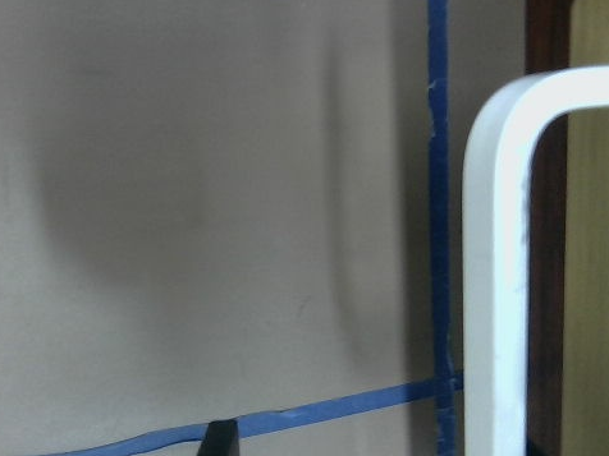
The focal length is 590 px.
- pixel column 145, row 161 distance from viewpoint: 23.9 centimeters.
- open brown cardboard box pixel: No open brown cardboard box in view.
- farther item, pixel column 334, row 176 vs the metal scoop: Not in view.
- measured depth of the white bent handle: 14.0 centimeters.
